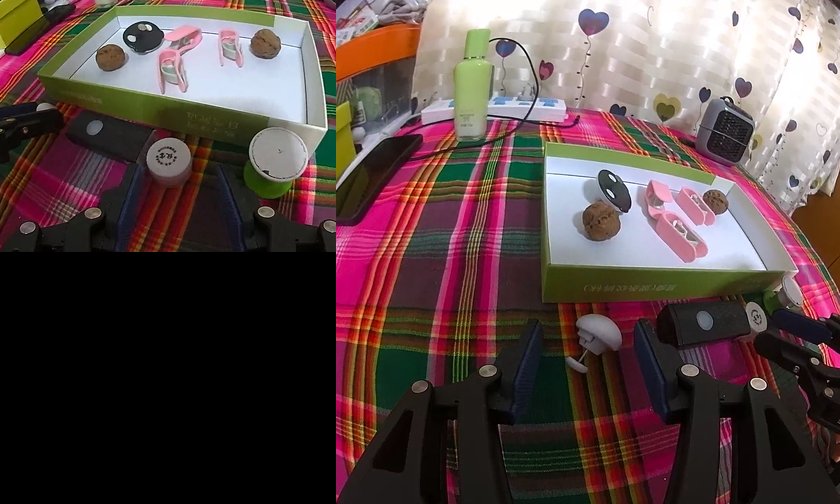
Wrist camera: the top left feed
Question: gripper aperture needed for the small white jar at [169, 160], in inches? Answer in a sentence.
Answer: Side to side, the width of the small white jar at [169, 160] is about 1.1 inches.

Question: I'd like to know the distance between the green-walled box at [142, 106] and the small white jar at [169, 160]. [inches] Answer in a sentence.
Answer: Between the green-walled box at [142, 106] and the small white jar at [169, 160], the distance is 1.8 inches.

